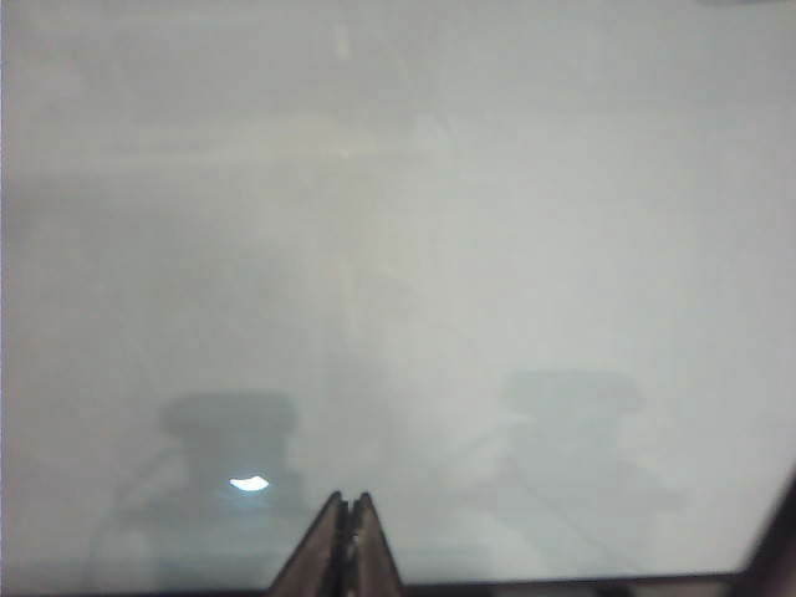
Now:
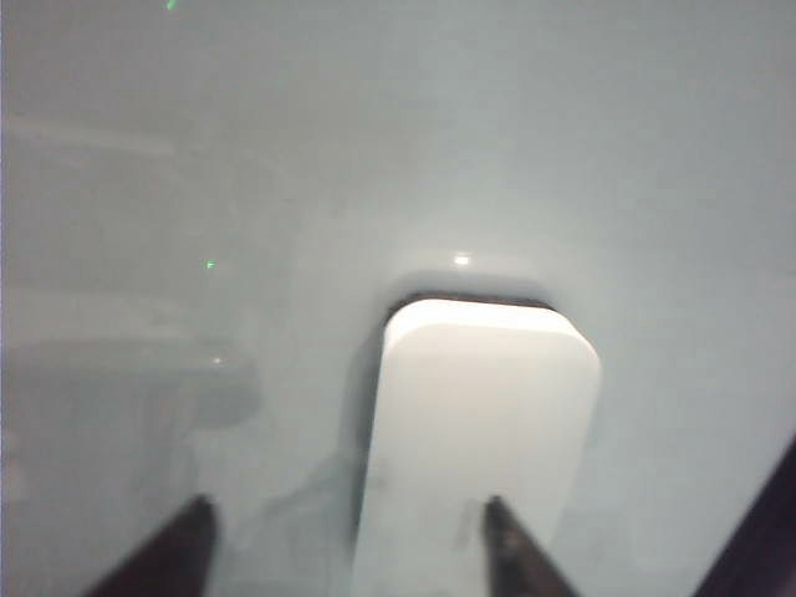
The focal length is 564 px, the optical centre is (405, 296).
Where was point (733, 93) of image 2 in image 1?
out of view
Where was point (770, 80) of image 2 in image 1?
out of view
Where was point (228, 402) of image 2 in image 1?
out of view
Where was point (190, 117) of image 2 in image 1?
out of view
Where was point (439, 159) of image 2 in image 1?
out of view
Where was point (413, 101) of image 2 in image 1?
out of view
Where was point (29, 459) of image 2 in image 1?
out of view
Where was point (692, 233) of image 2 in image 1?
out of view
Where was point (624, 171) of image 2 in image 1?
out of view
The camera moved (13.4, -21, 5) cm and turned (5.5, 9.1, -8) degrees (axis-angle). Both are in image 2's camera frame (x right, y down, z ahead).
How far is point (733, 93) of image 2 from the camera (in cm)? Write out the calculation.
In image 1: out of view, so can't triangulate
Depth ≈ 14.9 cm
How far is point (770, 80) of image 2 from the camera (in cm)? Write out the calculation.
In image 1: out of view, so can't triangulate
Depth ≈ 14.9 cm
